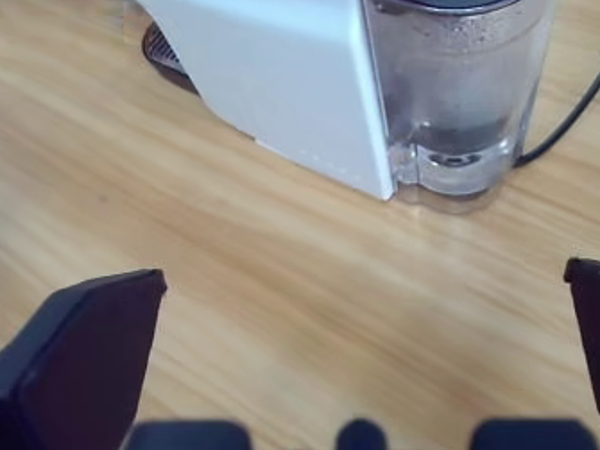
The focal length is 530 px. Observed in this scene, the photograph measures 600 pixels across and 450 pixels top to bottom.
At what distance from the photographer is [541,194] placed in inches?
13.94

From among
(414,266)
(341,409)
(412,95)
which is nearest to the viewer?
(412,95)

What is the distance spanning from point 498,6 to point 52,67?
449mm

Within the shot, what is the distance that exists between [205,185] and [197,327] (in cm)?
11.6

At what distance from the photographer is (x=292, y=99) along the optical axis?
0.346 meters

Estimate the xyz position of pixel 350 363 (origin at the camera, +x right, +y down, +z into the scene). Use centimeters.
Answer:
(3.1, 8.8, 33.0)

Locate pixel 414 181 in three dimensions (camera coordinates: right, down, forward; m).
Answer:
(0.076, -0.029, 0.354)

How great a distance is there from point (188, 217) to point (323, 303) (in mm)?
131

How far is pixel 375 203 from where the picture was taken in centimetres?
38.5

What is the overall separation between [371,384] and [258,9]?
21.9cm

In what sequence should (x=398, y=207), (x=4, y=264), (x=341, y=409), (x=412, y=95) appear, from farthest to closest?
1. (x=4, y=264)
2. (x=398, y=207)
3. (x=341, y=409)
4. (x=412, y=95)

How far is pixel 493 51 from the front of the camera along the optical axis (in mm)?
241

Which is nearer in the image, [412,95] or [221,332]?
[412,95]

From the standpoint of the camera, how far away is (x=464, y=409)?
29.7 centimetres

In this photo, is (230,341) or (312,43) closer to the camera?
(312,43)

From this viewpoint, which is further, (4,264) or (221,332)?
(4,264)

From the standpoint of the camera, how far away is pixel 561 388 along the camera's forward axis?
0.289m

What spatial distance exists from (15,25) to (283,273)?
16.15 inches

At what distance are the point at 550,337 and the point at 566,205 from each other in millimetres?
96

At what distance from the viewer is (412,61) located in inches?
10.15

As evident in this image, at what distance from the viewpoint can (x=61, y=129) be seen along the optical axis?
50.1cm

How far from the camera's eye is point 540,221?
34.5 cm

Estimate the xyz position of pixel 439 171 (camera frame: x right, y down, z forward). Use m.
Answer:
(0.086, -0.033, 0.329)
